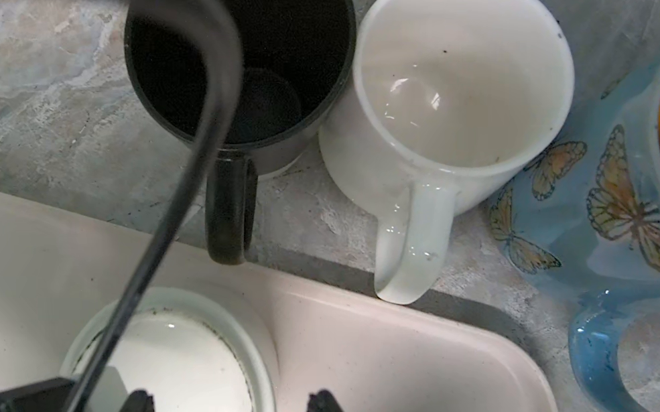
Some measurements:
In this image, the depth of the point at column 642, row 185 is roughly 16.1 cm.
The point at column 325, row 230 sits 25.8 cm from the camera.
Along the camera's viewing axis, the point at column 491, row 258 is 26.6 cm out.
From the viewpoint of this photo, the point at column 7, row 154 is 24.1 cm away.
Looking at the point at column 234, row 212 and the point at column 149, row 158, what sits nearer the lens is the point at column 234, row 212.
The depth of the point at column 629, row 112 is 16.8 cm.
